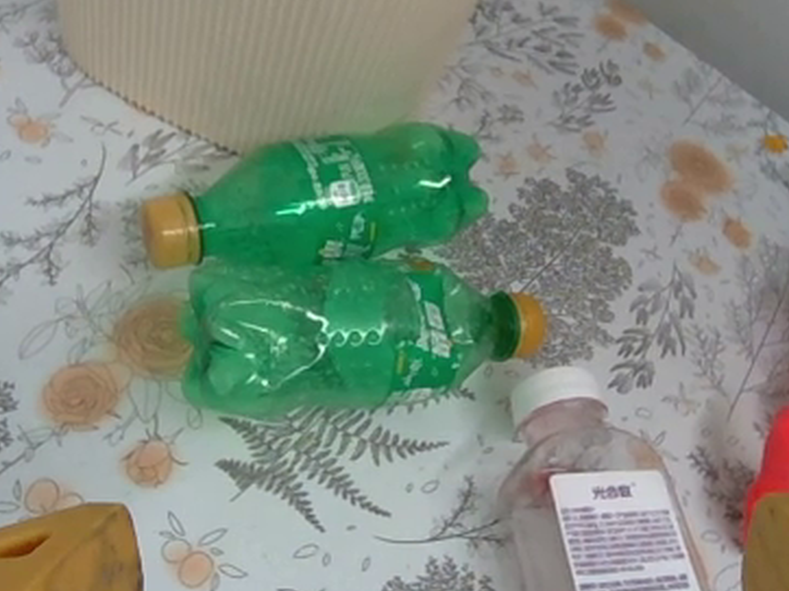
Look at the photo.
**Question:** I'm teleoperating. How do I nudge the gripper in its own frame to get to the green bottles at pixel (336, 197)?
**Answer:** left: 43 millimeters, down: 76 millimeters, forward: 268 millimeters

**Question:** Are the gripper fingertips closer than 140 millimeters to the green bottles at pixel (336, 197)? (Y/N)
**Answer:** N

